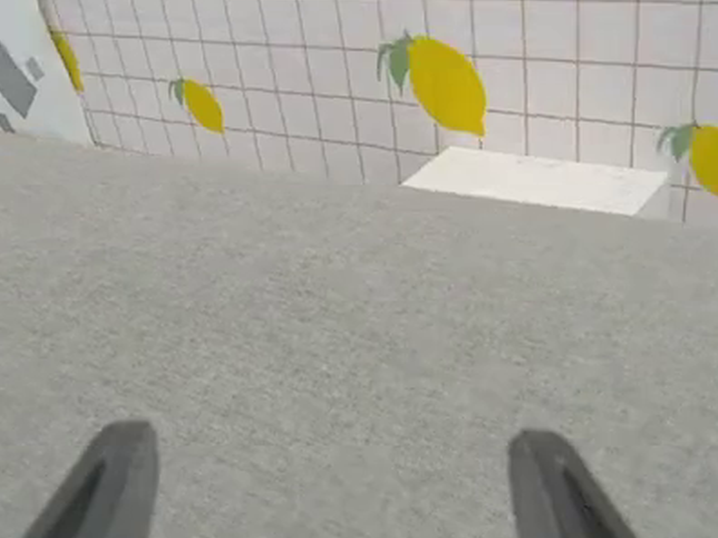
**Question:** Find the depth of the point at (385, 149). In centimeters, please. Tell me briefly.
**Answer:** Seen from the camera, the point at (385, 149) lies at a depth of 96.0 centimeters.

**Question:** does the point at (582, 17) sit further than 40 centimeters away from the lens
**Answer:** yes

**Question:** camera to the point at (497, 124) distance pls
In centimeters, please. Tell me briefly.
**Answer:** The estimated depth of the point at (497, 124) from the camera is 86.6 centimeters.

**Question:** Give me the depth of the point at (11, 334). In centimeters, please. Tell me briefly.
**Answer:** The camera is separated from the point at (11, 334) by 25.5 centimeters.

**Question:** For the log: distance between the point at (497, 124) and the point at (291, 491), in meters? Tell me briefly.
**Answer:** Between the point at (497, 124) and the point at (291, 491), the distance is 0.723 meters.

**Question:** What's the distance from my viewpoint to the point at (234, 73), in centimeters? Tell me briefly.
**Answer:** From the viewpoint of this photo, the point at (234, 73) is 103.4 centimeters away.

